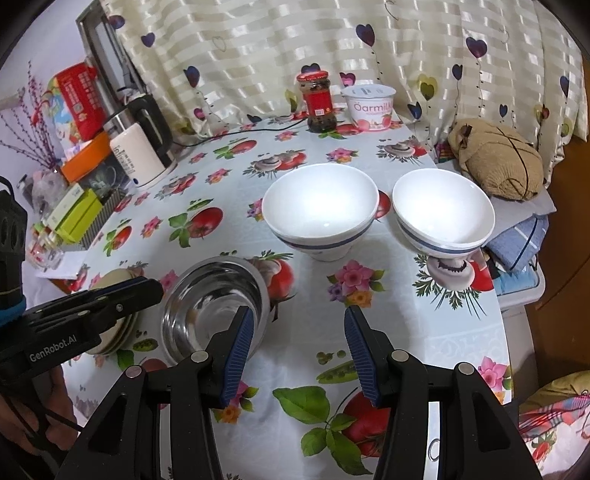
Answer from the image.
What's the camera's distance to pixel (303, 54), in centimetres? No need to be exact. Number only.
42

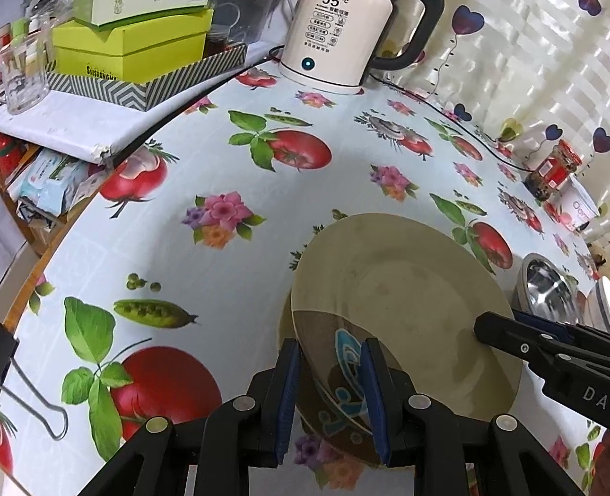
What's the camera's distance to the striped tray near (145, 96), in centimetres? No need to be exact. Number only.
26

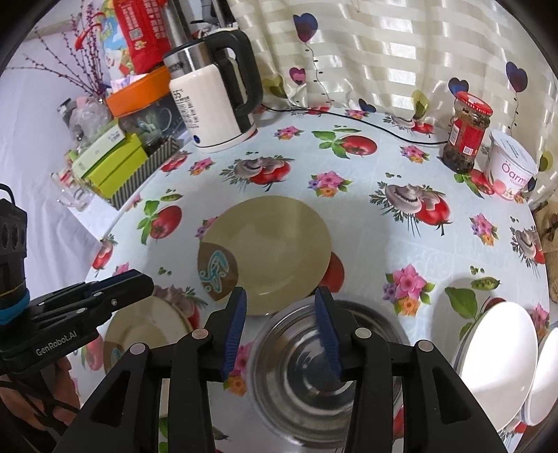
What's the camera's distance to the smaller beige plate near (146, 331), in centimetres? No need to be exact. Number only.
21

